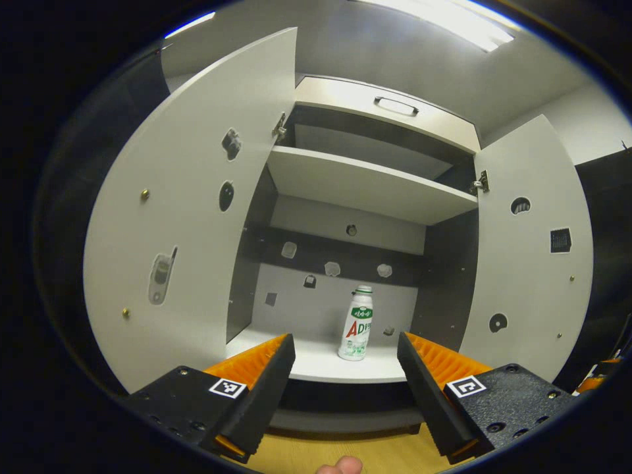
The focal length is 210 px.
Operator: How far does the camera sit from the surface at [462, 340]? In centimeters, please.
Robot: 31.0 cm.
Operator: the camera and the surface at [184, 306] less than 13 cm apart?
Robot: No.
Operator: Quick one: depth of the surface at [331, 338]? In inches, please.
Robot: 21.6 in.
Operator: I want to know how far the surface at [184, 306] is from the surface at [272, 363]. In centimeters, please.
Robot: 15.8 cm.
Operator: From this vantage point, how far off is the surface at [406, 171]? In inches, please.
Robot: 23.5 in.
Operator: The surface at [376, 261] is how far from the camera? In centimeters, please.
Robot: 59.0 cm.
